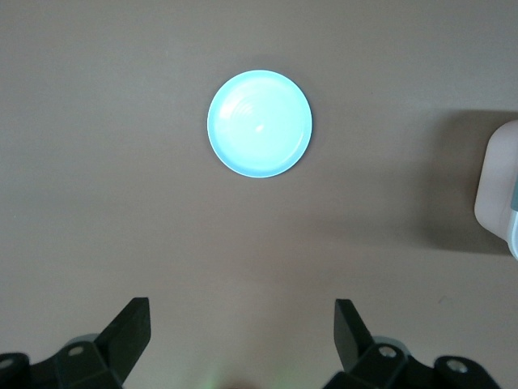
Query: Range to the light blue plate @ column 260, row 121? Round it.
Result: approximately 57 cm
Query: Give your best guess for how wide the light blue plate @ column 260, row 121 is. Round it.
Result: approximately 18 cm
